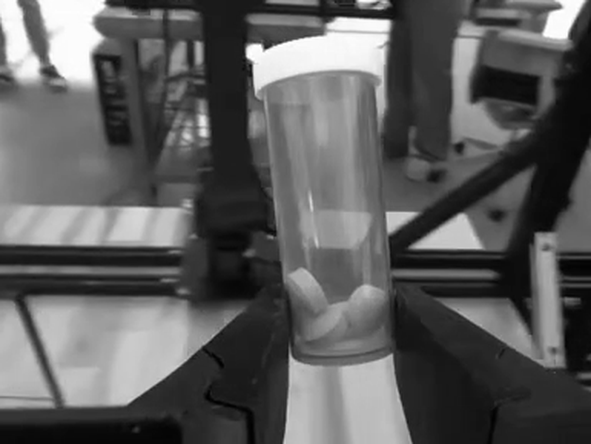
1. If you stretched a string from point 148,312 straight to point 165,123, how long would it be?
189.2 centimetres
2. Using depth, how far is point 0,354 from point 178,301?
20.0 centimetres
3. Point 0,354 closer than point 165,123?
yes
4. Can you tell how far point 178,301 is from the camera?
61.5 centimetres
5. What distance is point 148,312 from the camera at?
59.9 centimetres
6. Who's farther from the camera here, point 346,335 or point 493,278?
point 493,278
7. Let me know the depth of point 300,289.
9.7 centimetres
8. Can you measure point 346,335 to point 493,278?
61.0 centimetres
